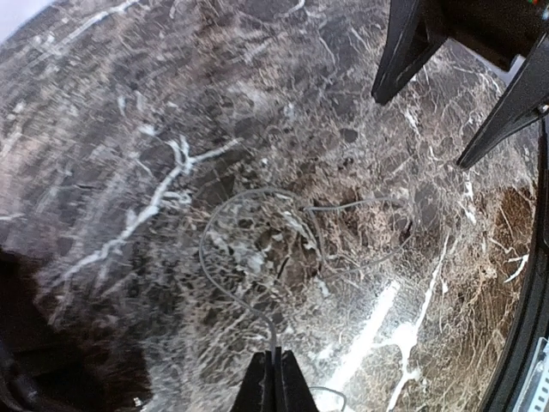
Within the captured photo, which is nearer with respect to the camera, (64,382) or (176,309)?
(64,382)

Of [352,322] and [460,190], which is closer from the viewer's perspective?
[352,322]

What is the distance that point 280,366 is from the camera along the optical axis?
0.081 metres

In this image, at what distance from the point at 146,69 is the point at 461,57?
0.403 m

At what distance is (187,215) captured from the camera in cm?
20.4

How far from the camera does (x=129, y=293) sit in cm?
18.2

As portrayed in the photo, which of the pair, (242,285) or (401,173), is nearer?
(242,285)

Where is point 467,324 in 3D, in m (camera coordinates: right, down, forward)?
(0.172, 0.100, 0.198)

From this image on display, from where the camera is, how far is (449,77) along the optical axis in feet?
0.964

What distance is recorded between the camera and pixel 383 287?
0.203 meters

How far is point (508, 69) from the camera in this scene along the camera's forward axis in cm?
12.1

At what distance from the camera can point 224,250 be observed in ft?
0.655

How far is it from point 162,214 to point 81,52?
0.723 feet

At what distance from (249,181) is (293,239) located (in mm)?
54

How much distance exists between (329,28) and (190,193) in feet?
0.809

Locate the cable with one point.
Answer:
(273, 333)

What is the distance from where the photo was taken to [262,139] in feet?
0.757

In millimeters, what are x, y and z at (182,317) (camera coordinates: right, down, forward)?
(-57, 73, 181)
